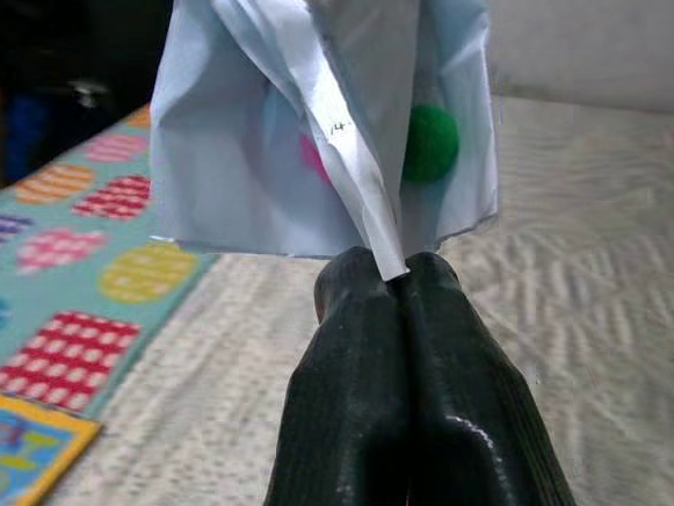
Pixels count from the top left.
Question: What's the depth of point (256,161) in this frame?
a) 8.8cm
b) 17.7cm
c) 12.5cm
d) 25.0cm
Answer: c)

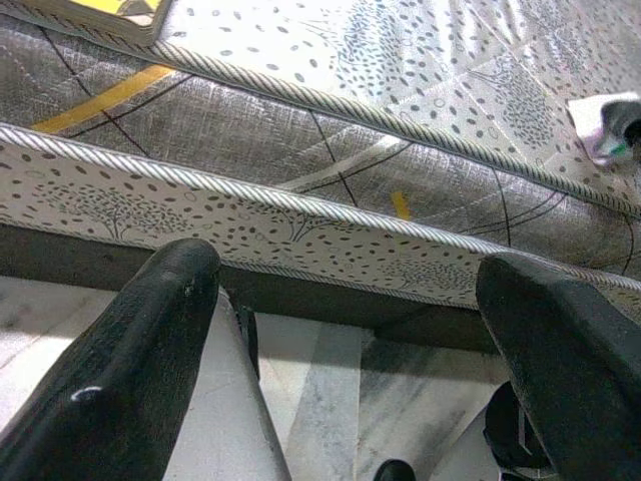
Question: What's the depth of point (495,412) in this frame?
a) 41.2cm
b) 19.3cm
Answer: a)

